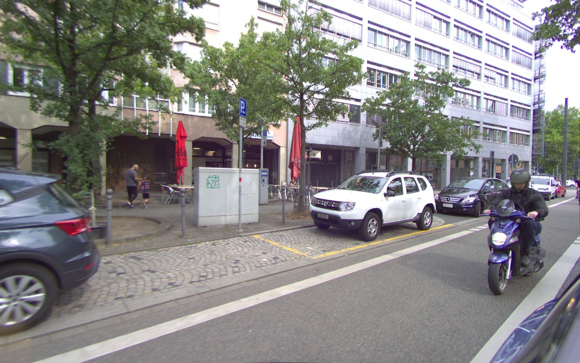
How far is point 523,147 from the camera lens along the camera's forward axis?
1502 inches

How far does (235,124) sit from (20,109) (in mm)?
10303

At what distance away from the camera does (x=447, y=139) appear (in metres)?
20.1

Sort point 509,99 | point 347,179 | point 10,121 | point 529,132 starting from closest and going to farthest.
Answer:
point 347,179, point 10,121, point 509,99, point 529,132

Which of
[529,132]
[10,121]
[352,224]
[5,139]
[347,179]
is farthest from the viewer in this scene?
[529,132]

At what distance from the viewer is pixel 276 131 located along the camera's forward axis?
2135 centimetres

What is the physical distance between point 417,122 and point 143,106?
17.8m

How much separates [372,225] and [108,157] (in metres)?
17.4

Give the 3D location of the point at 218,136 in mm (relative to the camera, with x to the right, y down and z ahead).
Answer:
(-4359, -2549, 19387)

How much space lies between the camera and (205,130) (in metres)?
18.9

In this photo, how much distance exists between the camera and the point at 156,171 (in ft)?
65.2

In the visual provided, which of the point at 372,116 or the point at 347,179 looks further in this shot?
the point at 372,116

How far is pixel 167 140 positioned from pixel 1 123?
813cm

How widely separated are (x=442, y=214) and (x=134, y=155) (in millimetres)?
17739

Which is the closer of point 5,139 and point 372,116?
point 5,139

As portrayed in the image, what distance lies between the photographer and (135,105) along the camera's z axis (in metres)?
17.2

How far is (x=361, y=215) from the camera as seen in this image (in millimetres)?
6942

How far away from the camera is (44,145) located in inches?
245

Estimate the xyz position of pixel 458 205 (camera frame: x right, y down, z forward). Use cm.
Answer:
(697, 106, 1211)

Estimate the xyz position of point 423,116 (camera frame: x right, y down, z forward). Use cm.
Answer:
(888, -384, 1931)

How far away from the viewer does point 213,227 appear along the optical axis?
7678mm

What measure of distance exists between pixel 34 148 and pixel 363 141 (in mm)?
22298

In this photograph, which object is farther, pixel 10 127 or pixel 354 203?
pixel 10 127
